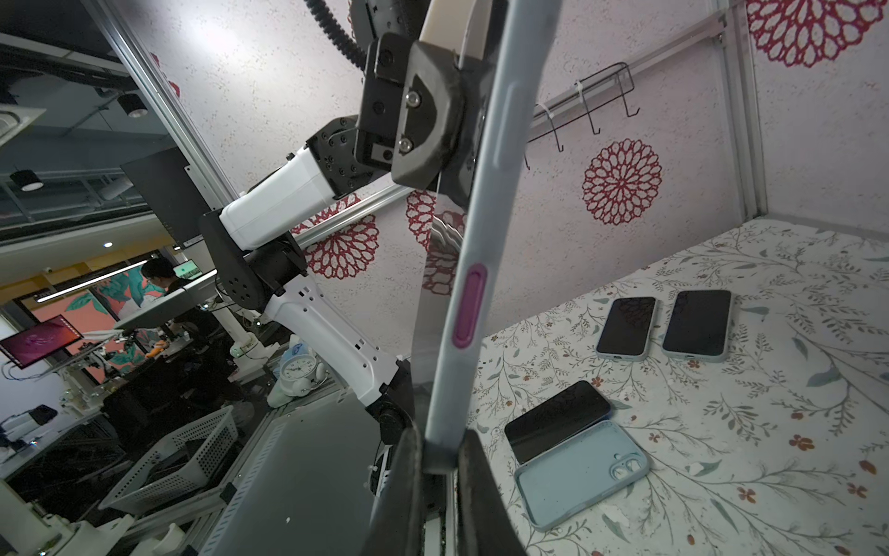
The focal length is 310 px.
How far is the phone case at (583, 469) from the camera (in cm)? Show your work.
Actual size ~ 15.2 cm
Edges: (523, 503), (634, 442)
Size in the image = sqrt((634 - 523)**2 + (503 - 442)**2) = 127 px
Depth = focal length * actual size / size in the image = 310 * 15.2 / 127 = 37.1 cm
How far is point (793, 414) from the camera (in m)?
0.330
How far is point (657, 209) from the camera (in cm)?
70.0
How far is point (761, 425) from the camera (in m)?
0.335
